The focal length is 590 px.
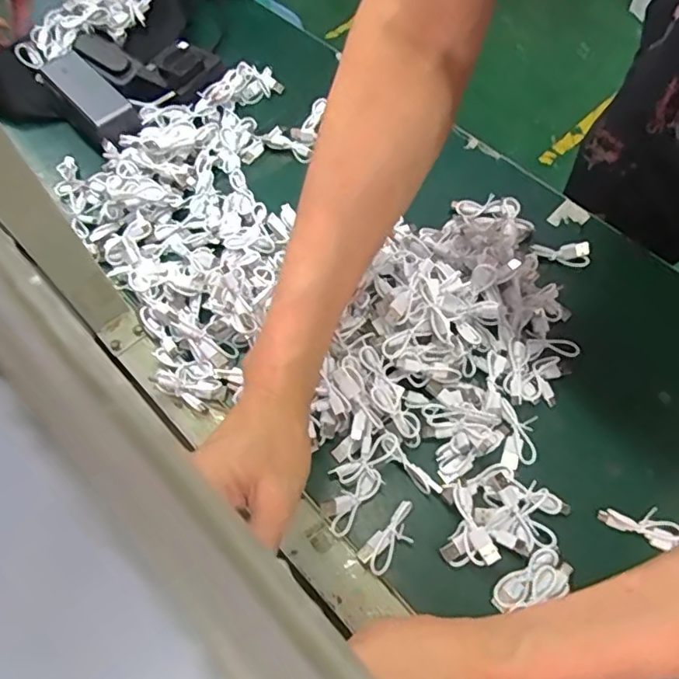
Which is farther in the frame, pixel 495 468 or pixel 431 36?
pixel 495 468

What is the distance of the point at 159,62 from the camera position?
67.4 centimetres

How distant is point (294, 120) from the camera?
2.227 feet

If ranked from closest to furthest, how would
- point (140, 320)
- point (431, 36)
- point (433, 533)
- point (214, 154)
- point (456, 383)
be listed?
point (431, 36) < point (433, 533) < point (456, 383) < point (140, 320) < point (214, 154)

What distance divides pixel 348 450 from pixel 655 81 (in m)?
0.46

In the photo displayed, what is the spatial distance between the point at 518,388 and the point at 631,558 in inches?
5.96

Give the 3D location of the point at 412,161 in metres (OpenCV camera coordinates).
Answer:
(0.047, -0.115, 0.380)

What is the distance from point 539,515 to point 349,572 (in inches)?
5.94

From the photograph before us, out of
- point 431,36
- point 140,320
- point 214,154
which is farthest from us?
point 214,154

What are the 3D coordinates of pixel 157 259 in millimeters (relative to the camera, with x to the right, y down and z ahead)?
(-179, -78, 575)

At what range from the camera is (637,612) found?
0.930ft

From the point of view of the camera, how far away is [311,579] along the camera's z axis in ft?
1.46

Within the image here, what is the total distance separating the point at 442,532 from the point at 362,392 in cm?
12.3

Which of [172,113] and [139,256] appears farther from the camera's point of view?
[172,113]

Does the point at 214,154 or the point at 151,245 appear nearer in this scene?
the point at 151,245

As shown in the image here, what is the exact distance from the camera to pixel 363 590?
437 millimetres

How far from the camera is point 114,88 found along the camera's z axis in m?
0.68

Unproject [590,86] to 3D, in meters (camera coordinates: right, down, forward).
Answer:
(0.852, -0.857, 1.989)

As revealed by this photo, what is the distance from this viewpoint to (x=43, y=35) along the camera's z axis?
2.327 ft

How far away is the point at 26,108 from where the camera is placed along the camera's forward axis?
2.283 feet

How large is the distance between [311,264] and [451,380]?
18.8cm

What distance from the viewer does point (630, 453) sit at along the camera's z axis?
48.8 centimetres

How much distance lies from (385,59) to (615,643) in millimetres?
333
